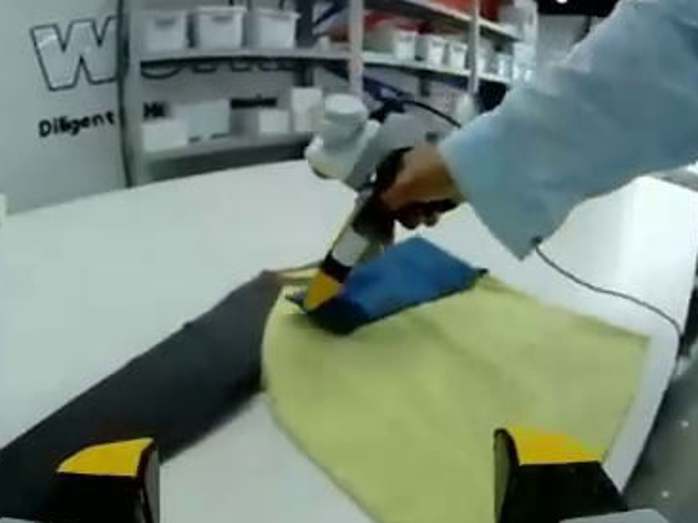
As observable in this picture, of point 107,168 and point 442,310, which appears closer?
point 442,310

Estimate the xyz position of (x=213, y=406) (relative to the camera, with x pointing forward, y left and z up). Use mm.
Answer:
(295, 106, -116)

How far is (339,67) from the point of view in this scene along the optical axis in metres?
3.037

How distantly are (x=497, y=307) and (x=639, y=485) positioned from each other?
27.5cm

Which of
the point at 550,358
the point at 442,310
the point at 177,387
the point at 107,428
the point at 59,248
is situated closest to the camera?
the point at 107,428

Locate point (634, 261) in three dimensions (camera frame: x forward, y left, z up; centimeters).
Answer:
(58.5, -50.6, -0.3)

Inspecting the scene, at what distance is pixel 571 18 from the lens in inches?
171.38

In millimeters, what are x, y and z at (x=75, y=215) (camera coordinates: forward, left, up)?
(768, 627, 102)

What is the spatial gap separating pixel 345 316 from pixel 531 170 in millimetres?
243

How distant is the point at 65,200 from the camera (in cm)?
213.4

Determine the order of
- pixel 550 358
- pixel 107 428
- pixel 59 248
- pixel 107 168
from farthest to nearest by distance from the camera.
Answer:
pixel 107 168, pixel 59 248, pixel 550 358, pixel 107 428

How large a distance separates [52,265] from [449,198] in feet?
1.960

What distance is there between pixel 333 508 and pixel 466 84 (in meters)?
4.485

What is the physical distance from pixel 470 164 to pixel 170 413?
1.007 feet

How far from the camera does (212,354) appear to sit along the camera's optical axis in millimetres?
355

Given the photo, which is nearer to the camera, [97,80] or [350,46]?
[97,80]

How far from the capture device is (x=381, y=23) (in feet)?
10.384

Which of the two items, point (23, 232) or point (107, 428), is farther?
point (23, 232)

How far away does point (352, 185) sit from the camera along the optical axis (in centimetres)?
35.3

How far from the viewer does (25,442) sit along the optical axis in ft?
0.722

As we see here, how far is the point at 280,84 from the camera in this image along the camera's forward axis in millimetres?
2912

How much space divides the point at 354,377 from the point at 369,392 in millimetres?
23

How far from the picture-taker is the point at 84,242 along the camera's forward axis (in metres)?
0.619
